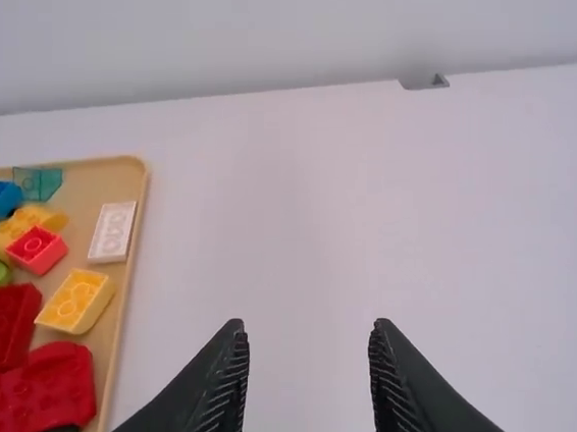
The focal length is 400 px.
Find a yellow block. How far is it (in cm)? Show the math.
Position in the image: (75, 301)
Endpoints: (58, 288), (97, 318)
Span in the image = sqrt((97 - 58)^2 + (318 - 288)^2) = 49 px
True span ≈ 3.8 cm
Depth = focal length * true span / span in the image = 400 * 3.8 / 49 = 31.0 cm
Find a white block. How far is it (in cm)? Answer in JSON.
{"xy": [111, 232], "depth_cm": 36.2}
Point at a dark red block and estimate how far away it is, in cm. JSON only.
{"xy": [6, 326], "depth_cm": 28.4}
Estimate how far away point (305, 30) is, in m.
0.525
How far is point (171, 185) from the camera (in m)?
0.419
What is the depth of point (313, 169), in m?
0.435
